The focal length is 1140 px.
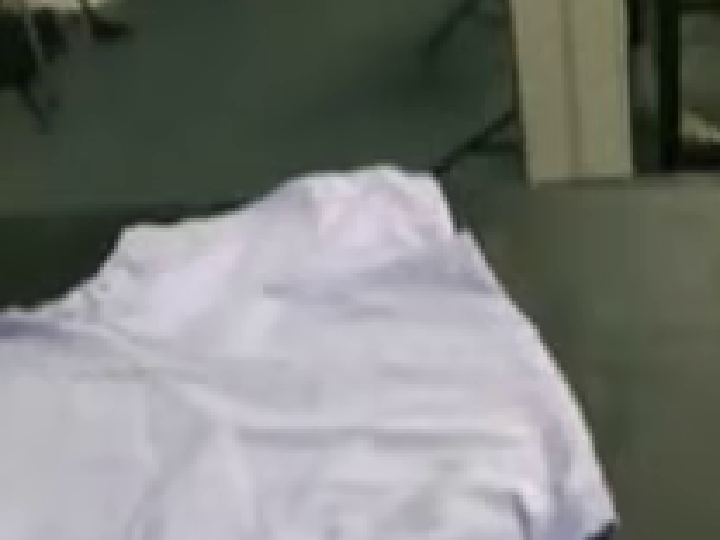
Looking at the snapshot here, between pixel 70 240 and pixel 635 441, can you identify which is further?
pixel 70 240

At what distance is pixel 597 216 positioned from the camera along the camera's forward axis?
0.501 metres

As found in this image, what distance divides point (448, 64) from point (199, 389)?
2979mm

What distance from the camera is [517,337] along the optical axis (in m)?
0.414

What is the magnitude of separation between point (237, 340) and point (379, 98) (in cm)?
273.1

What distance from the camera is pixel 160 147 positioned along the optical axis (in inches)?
120.04

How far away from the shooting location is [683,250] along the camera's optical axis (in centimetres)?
46.1

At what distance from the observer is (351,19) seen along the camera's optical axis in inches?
151.69

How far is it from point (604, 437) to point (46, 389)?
208mm

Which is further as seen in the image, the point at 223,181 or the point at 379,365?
the point at 223,181

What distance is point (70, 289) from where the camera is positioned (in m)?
0.516

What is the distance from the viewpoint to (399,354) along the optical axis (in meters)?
0.419

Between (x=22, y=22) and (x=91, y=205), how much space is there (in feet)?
4.309

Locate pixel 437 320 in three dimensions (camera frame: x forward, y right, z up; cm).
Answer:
(43.4, 3.0, -2.0)

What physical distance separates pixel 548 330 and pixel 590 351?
0.023 metres

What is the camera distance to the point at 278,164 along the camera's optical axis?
9.282ft

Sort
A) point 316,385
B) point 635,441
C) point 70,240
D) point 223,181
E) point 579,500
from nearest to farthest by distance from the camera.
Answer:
point 579,500 → point 635,441 → point 316,385 → point 70,240 → point 223,181

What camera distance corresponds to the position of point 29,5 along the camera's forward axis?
13.921ft

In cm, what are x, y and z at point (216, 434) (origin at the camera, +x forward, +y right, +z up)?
(39.2, -5.0, -5.7)

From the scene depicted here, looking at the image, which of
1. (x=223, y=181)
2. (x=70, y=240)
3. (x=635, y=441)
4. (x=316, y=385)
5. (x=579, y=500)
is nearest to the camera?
(x=579, y=500)

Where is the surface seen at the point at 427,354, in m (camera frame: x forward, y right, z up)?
(0.416, 0.025, -0.032)

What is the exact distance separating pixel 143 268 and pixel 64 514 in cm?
16.2

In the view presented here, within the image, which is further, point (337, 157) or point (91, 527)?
point (337, 157)
